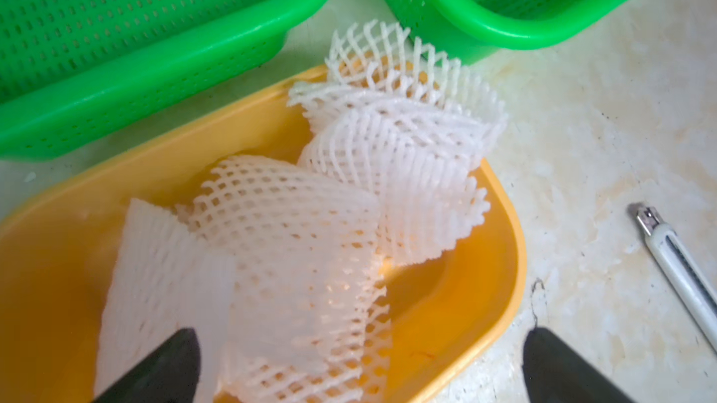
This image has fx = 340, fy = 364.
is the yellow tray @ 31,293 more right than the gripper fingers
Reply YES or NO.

NO

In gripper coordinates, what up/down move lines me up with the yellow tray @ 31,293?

down: 0.042 meters

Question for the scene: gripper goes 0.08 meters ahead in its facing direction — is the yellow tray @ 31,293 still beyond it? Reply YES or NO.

NO

